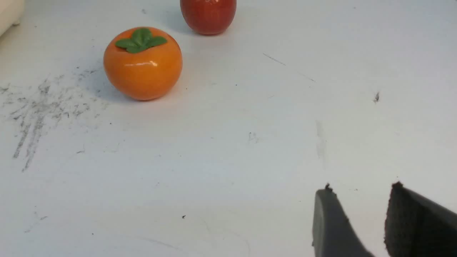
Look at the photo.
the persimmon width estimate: 8.1cm
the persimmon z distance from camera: 32.7cm
